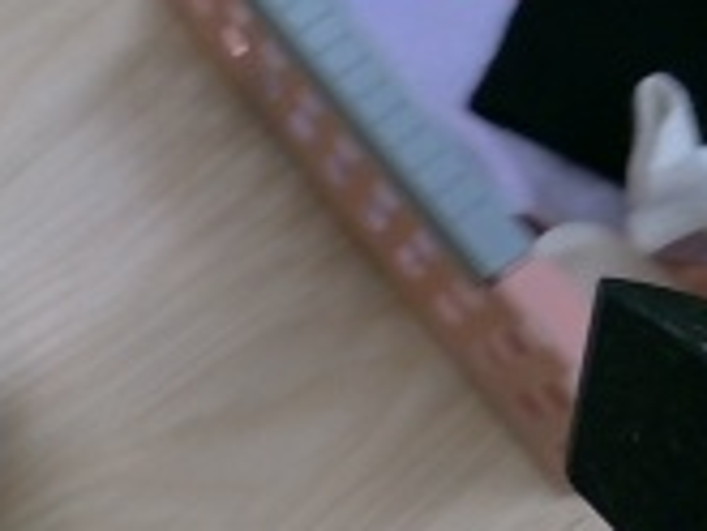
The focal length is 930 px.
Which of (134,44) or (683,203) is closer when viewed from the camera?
(683,203)

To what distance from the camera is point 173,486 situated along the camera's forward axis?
9.26 inches

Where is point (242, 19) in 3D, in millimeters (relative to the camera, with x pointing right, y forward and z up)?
(-29, 237, 62)

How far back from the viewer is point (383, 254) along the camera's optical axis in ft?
0.84

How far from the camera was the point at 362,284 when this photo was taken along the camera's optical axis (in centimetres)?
26.2

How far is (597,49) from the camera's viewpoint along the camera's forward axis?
285 millimetres

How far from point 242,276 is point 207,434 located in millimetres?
45

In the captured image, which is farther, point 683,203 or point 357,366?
point 357,366

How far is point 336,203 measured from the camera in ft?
0.85

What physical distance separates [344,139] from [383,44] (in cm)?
5.8

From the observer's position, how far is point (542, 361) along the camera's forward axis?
0.706 feet

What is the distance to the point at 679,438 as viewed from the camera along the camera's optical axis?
0.09 meters

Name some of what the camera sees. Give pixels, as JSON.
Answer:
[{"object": "basket", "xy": [353, 177]}]

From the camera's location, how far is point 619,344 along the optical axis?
100 millimetres

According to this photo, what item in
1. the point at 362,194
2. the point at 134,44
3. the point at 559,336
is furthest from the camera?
the point at 134,44

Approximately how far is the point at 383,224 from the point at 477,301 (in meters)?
0.03

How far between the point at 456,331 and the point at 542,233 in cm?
4.6

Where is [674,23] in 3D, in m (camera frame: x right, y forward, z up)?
(0.086, 0.288, 0.067)
